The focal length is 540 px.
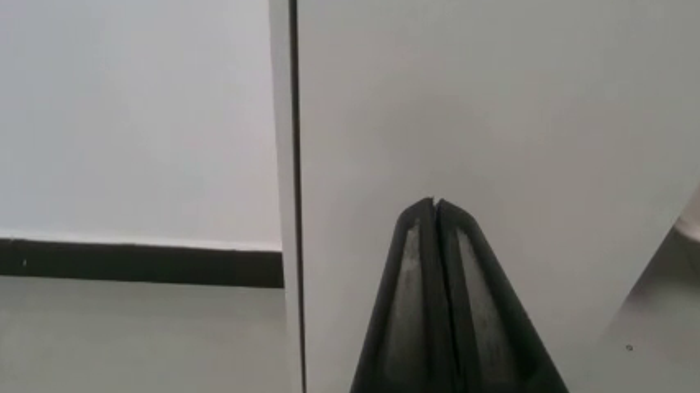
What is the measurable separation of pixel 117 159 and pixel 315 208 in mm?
406

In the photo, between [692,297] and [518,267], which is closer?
[518,267]

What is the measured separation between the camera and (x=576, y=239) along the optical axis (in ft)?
1.014

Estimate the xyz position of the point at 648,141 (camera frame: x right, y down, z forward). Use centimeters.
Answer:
(15.2, -2.8, 26.5)

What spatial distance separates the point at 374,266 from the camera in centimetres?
31.9

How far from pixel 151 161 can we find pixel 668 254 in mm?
618

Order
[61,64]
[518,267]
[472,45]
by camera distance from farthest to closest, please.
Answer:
1. [61,64]
2. [518,267]
3. [472,45]

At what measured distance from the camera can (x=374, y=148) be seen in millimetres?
265

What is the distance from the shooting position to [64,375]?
0.622m

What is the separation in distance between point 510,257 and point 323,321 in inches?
5.05

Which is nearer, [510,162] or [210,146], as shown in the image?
[510,162]

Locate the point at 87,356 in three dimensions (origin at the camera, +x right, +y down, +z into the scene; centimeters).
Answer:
(-30.8, 18.9, 64.1)

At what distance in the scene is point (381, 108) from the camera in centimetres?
25.1

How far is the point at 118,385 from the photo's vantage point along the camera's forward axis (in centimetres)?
61.4

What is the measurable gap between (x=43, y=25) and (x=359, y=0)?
425mm

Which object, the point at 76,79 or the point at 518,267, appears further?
the point at 76,79

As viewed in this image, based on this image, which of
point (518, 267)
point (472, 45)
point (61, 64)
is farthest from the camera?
point (61, 64)

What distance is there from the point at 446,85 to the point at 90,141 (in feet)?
1.578

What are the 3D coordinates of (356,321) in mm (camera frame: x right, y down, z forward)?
(5, 84, 355)

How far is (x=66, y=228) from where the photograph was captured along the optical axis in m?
0.682

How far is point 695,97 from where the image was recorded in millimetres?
248

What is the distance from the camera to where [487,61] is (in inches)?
9.32

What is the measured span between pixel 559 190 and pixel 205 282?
0.538 metres
